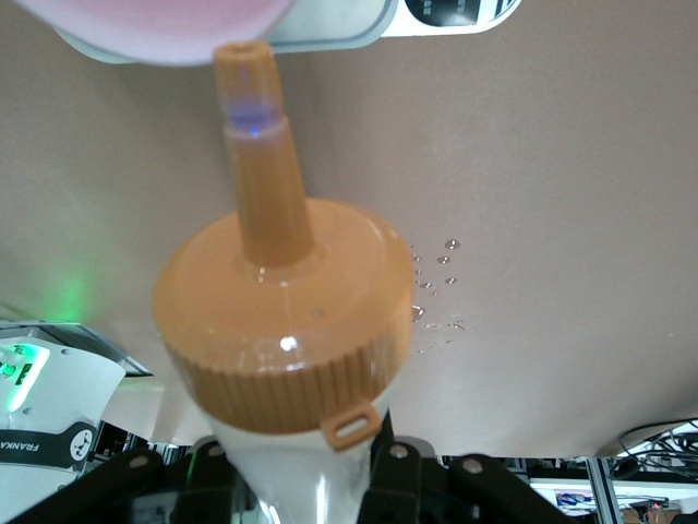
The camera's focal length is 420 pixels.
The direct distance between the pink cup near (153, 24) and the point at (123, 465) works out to 10.9 cm.
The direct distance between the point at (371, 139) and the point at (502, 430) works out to 80.6 cm.
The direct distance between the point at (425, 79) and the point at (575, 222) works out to 17.6 cm.
